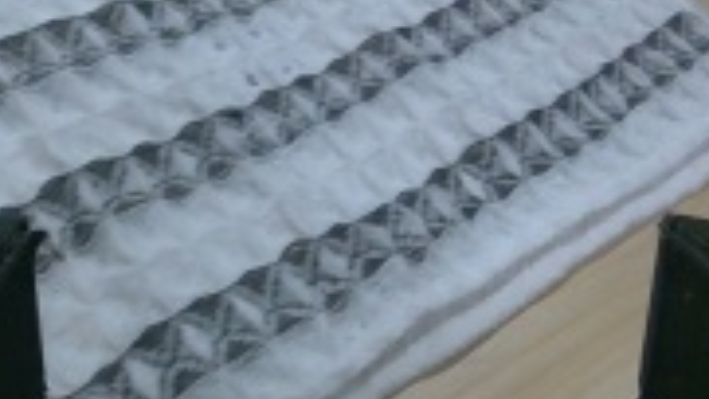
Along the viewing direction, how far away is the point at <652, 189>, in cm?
About 19.3 cm.
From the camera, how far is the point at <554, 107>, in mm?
Maybe 197 mm.
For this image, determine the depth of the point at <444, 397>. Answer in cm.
It's roughly 14.7 cm from the lens.
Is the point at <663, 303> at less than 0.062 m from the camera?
no
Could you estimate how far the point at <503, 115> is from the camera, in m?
The point at <503, 115> sits about 0.191 m away.
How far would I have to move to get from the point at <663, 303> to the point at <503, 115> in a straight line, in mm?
approx 103 mm
